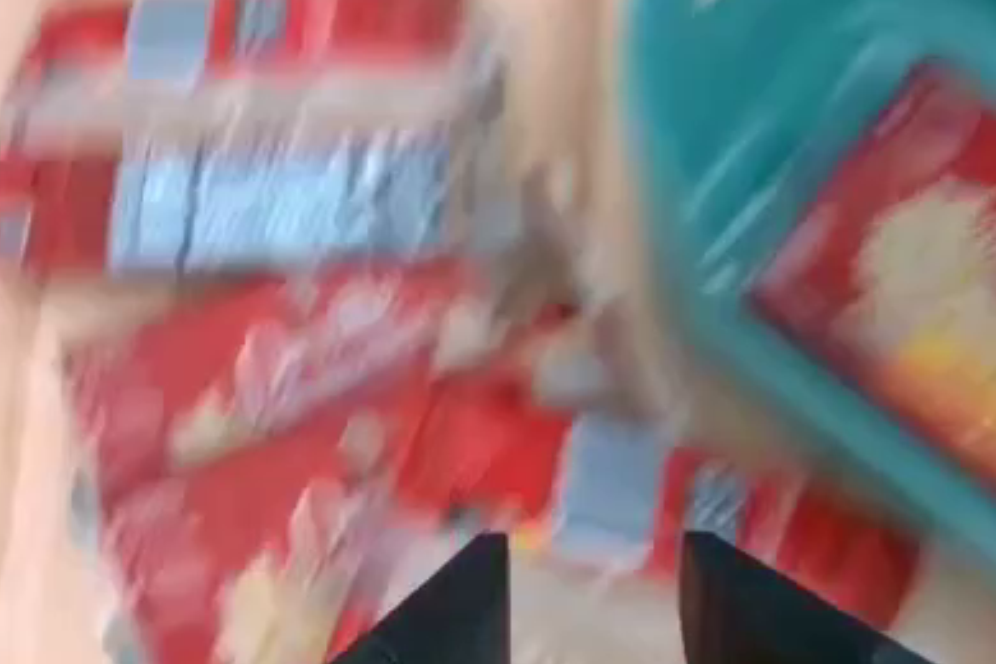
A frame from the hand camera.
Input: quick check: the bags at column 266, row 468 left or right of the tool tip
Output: Left
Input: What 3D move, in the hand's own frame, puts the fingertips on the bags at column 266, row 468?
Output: Left 8.7cm, down 4.2cm, forward 12.4cm
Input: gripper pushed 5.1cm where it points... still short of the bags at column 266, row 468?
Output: Yes
